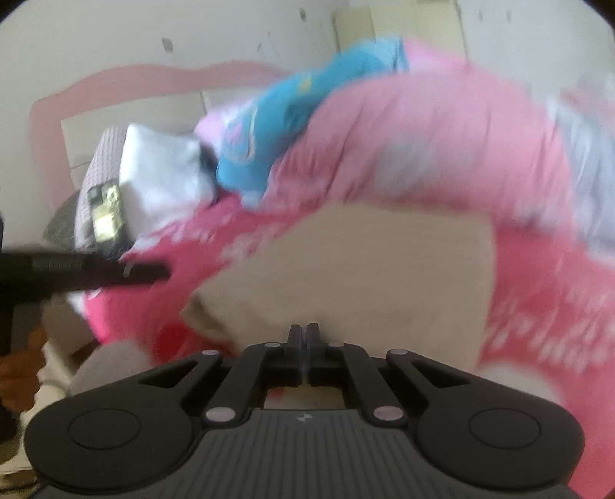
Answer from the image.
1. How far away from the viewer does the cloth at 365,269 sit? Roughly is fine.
250 millimetres.
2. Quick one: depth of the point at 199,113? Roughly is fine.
1121 millimetres.
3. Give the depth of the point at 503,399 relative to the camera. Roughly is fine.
53 millimetres.
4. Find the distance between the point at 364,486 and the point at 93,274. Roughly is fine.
165 millimetres.
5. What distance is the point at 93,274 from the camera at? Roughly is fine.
133 millimetres.
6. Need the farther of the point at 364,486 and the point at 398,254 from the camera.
The point at 398,254.
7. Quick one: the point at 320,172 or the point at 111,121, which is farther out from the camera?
The point at 111,121.
